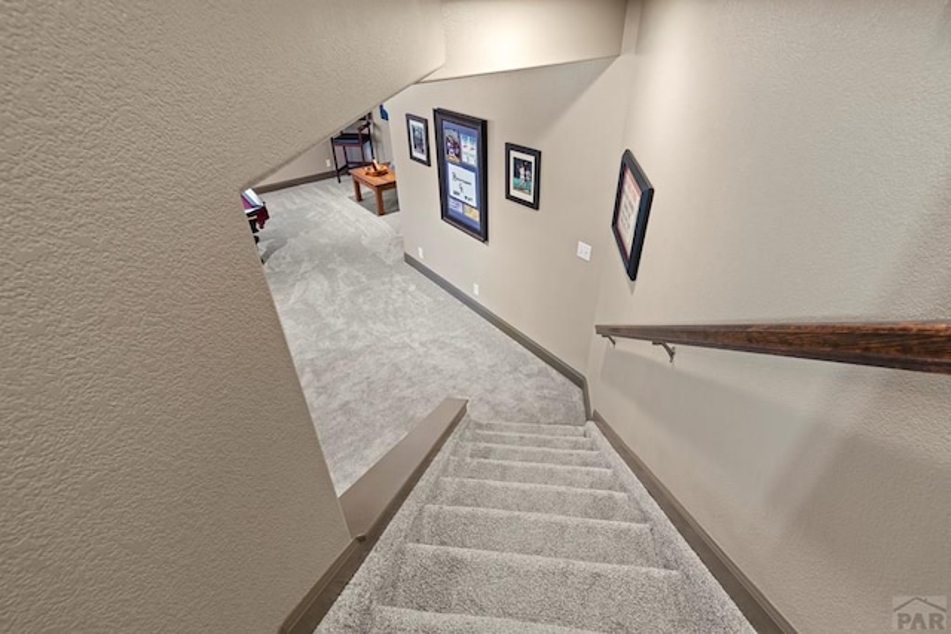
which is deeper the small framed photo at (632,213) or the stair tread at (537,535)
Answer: the small framed photo
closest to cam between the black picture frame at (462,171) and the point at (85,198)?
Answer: the point at (85,198)
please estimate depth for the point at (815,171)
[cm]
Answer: ~173 centimeters
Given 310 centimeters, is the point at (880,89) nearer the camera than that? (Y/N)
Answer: Y
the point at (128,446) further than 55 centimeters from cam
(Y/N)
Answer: Y
